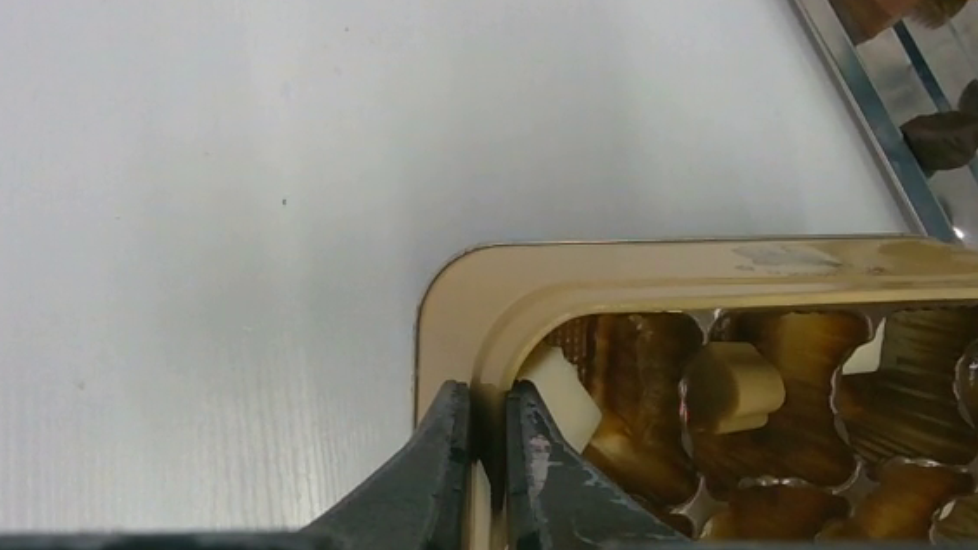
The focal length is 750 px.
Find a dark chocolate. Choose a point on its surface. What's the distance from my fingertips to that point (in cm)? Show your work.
Where the fingertips would meet: at (490, 397), depth ≈ 14.9 cm
Dark chocolate: at (945, 134), depth ≈ 29.3 cm
Ahead = object depth - fingertip depth = 29.3 - 14.9 = 14.4 cm
Right of the fingertips ≈ 17.8 cm
Down from the fingertips ≈ -8.5 cm
Distance = √(ahead² + right² + down²) = √(14.4² + 17.8² + (-8.5)²) = 24.4 cm
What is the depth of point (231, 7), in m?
0.287
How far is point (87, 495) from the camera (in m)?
0.260
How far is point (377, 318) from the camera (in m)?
0.279
